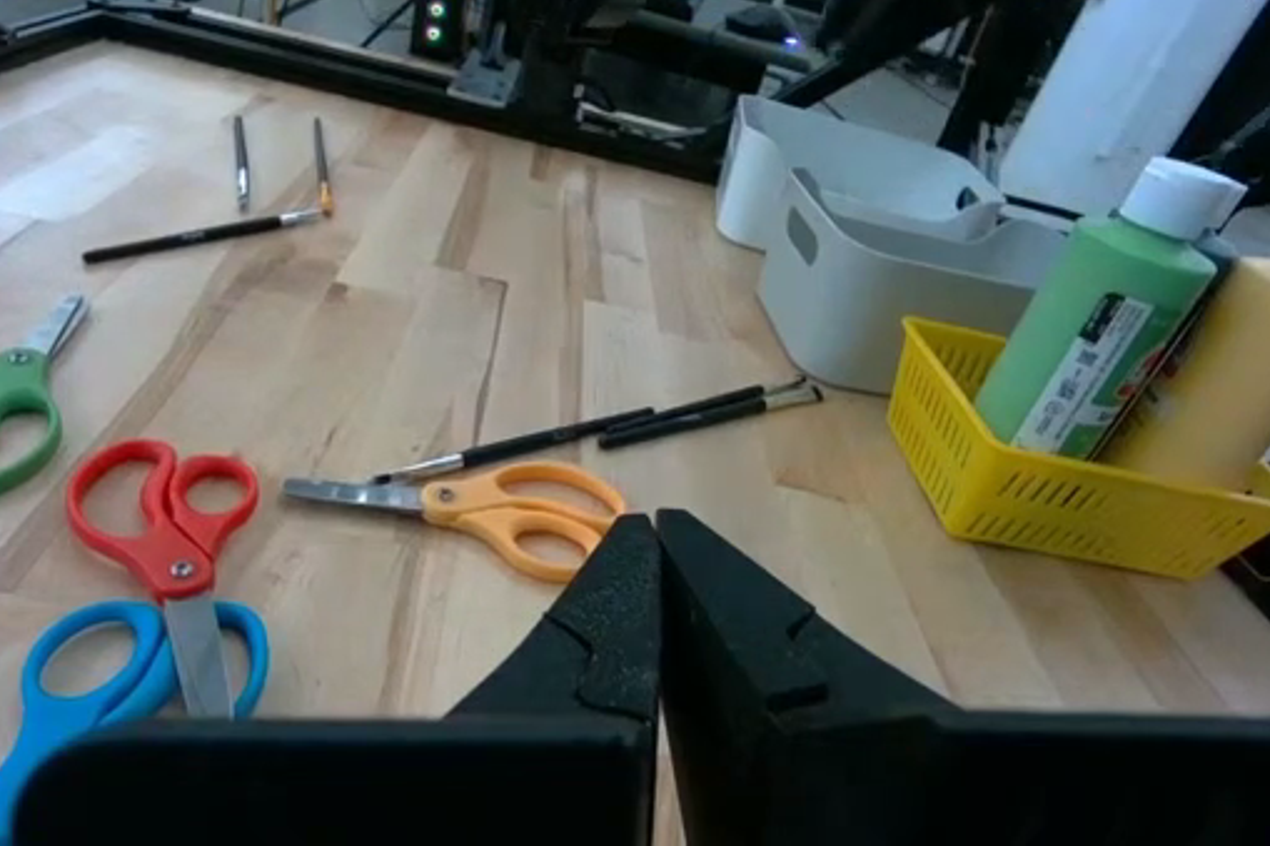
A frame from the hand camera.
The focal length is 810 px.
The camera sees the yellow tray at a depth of 331 mm.
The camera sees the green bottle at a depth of 288 mm.
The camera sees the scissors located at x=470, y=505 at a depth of 287 mm.
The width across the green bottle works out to 47 mm.
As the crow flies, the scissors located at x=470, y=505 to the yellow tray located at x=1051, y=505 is 238 mm.
